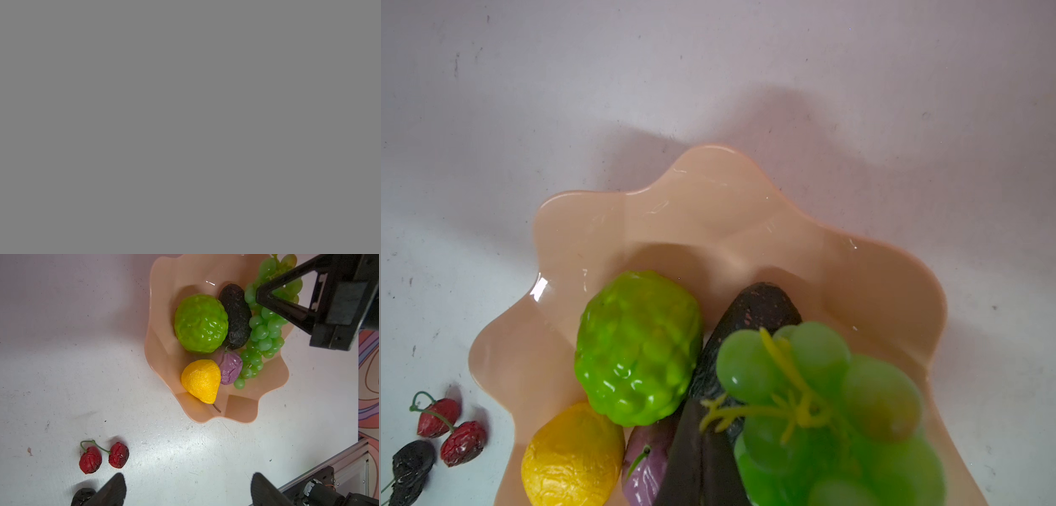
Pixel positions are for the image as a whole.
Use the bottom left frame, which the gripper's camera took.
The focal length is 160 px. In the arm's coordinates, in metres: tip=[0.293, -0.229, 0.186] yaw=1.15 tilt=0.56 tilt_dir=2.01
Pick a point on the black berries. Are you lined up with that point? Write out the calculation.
Black berries: at (81, 498)
Going straight down, the gripper lands at: (143, 420)
Offset right in the picture ≈ -0.084 m
Offset up in the picture ≈ -0.089 m
Picture right, in the arm's axes = (cos(yaw), sin(yaw)) = (cos(1.15), sin(1.15)) = (0.408, 0.913)
Picture up, in the arm's axes = (-sin(yaw), cos(yaw)) = (-0.913, 0.408)
Move = offset right × picture right + offset up × picture up = -0.084 × (0.408, 0.913) + (-0.089) × (-0.913, 0.408) = (0.047, -0.113) m
Target = tip + move = (0.293, -0.229) + (0.047, -0.113) = (0.340, -0.342) m
Length of the move = √(0.047² + (-0.113)²) = 0.122 m
Lined up (within 0.02 m)? 0.122 ≥ 0.02, so no
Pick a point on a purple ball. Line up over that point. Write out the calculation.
Purple ball: at (230, 369)
Going straight down, the gripper lands at: (143, 420)
Offset right in the picture ≈ 0.116 m
Offset up in the picture ≈ 0.075 m
Picture right, in the arm's axes = (cos(yaw), sin(yaw)) = (cos(1.15), sin(1.15)) = (0.408, 0.913)
Picture up, in the arm's axes = (-sin(yaw), cos(yaw)) = (-0.913, 0.408)
Move = offset right × picture right + offset up × picture up = 0.116 × (0.408, 0.913) + 0.075 × (-0.913, 0.408) = (-0.021, 0.137) m
Target = tip + move = (0.293, -0.229) + (-0.021, 0.137) = (0.272, -0.092) m
Length of the move = √((-0.021)² + 0.137²) = 0.139 m
Lined up before the move (within 0.02 m)? 0.139 ≥ 0.02, so no
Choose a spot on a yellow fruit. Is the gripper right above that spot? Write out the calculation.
Yellow fruit: at (201, 380)
Going straight down, the gripper lands at: (143, 420)
Offset right in the picture ≈ 0.066 m
Offset up in the picture ≈ 0.059 m
Picture right, in the arm's axes = (cos(yaw), sin(yaw)) = (cos(1.15), sin(1.15)) = (0.408, 0.913)
Picture up, in the arm's axes = (-sin(yaw), cos(yaw)) = (-0.913, 0.408)
Move = offset right × picture right + offset up × picture up = 0.066 × (0.408, 0.913) + 0.059 × (-0.913, 0.408) = (-0.027, 0.084) m
Target = tip + move = (0.293, -0.229) + (-0.027, 0.084) = (0.266, -0.145) m
Length of the move = √((-0.027)² + 0.084²) = 0.088 m
Lined up (within 0.02 m)? 0.088 ≥ 0.02, so no
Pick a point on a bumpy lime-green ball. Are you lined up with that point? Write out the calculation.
Bumpy lime-green ball: at (201, 323)
Going straight down, the gripper lands at: (143, 420)
Offset right in the picture ≈ 0.063 m
Offset up in the picture ≈ 0.126 m
Picture right, in the arm's axes = (cos(yaw), sin(yaw)) = (cos(1.15), sin(1.15)) = (0.408, 0.913)
Picture up, in the arm's axes = (-sin(yaw), cos(yaw)) = (-0.913, 0.408)
Move = offset right × picture right + offset up × picture up = 0.063 × (0.408, 0.913) + 0.126 × (-0.913, 0.408) = (-0.089, 0.109) m
Target = tip + move = (0.293, -0.229) + (-0.089, 0.109) = (0.204, -0.120) m
Length of the move = √((-0.089)² + 0.109²) = 0.141 m
Lined up (within 0.02 m)? 0.141 ≥ 0.02, so no
